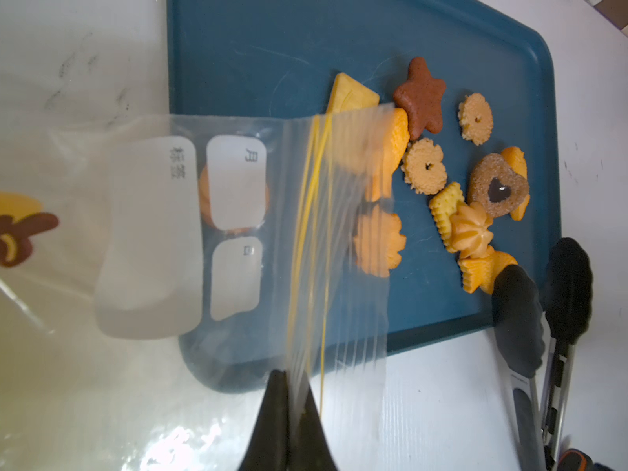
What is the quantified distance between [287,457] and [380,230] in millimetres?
149

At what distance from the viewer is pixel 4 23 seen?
0.103 m

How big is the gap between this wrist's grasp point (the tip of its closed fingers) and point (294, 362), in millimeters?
7

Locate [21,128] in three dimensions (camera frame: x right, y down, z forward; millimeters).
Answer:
(-131, -45, 105)

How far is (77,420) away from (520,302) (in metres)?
0.309

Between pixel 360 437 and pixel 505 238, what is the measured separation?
0.708 feet

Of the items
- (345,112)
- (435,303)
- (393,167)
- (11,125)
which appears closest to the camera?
(11,125)

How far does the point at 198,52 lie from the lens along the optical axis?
0.456 ft

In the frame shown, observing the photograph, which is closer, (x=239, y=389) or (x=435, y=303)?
(x=239, y=389)

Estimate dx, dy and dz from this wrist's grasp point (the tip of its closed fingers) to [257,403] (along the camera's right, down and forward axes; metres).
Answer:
(-0.025, 0.045, 0.061)

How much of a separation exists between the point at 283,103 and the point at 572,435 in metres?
0.465

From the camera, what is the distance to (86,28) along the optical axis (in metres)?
0.117

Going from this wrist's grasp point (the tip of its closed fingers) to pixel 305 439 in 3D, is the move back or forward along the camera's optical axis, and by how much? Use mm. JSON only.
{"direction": "back", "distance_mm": 31}

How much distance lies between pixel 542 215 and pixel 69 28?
1.356 feet

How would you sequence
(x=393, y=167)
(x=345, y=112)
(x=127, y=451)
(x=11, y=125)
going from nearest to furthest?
(x=11, y=125) → (x=127, y=451) → (x=345, y=112) → (x=393, y=167)

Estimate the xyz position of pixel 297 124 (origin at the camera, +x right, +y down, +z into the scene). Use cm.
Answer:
(-1.1, -6.6, 16.6)

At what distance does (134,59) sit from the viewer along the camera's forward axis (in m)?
0.127

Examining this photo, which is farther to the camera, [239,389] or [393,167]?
[393,167]

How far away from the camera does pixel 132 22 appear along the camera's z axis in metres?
0.126

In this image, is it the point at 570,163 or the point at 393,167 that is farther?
the point at 570,163

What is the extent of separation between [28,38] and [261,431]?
0.180m

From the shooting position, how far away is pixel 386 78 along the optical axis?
0.203 metres

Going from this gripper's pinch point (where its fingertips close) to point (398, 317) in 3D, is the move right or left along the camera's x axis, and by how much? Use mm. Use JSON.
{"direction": "right", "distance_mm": 72}

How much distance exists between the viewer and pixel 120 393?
0.403 ft

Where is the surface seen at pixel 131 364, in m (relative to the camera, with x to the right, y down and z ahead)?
(-0.093, 0.062, 0.125)

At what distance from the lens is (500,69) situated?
27.5cm

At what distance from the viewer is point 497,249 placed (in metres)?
0.266
